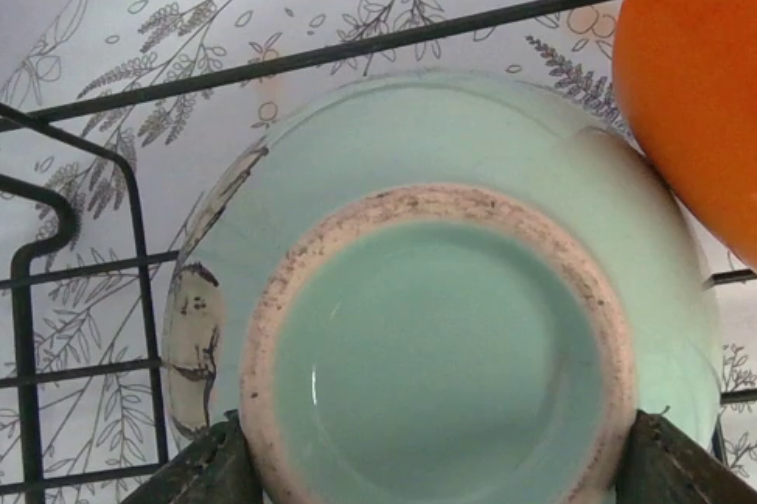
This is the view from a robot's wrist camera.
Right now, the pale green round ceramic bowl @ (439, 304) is 2.3cm from the gripper tips.
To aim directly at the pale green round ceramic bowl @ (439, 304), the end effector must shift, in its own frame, up.
